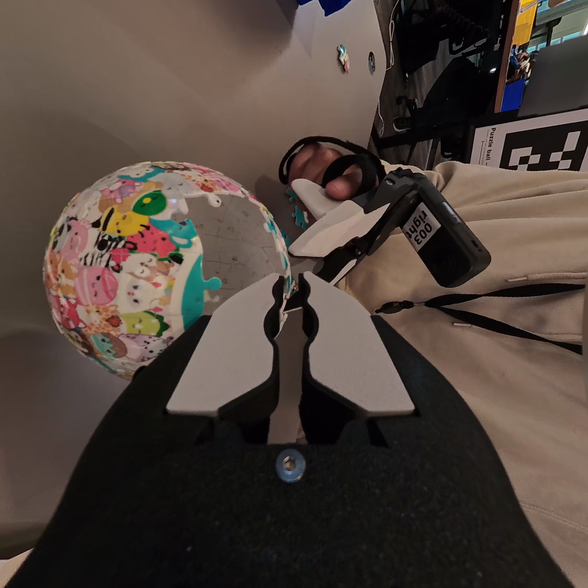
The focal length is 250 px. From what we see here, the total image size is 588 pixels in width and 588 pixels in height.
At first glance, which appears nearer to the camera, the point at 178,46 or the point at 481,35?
the point at 178,46

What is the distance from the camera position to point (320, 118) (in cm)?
36.2

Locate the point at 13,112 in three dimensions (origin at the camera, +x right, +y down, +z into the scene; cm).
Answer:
(-15.3, -9.9, 13.5)

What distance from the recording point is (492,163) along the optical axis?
65.4 cm

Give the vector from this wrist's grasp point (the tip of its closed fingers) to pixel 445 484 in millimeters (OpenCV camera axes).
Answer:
(30, 46, -97)

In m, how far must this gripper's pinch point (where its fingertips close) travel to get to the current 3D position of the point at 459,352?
0.371

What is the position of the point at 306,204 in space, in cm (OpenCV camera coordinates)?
(0.9, -6.2, 17.0)

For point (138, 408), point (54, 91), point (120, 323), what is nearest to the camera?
point (138, 408)

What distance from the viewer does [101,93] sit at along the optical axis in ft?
0.533

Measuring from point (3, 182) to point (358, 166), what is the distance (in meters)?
0.217

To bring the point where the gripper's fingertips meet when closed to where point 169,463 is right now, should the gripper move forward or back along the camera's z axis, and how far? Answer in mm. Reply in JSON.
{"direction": "back", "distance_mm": 94}

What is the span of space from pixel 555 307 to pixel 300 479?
45.4cm

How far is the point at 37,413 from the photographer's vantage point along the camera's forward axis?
159 millimetres

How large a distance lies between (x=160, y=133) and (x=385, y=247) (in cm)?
37.7

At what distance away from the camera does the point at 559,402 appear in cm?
31.1

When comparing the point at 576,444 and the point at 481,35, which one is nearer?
the point at 576,444

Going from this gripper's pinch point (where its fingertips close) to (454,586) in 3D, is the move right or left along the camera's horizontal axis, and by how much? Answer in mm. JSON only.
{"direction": "right", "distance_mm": 25}

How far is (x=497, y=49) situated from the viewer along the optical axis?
5.216 feet

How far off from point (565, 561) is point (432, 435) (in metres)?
0.420

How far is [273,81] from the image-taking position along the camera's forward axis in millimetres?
280

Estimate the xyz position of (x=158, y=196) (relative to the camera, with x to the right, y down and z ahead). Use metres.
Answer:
(-0.053, -0.038, 0.096)

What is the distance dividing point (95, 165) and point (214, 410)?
0.191 m

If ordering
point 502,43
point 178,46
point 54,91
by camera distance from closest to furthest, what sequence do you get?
1. point 54,91
2. point 178,46
3. point 502,43

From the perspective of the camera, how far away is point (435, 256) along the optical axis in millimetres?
226

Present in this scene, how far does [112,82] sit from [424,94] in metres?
4.037

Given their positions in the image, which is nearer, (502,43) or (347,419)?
(347,419)

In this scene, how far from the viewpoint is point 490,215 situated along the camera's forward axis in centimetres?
39.7
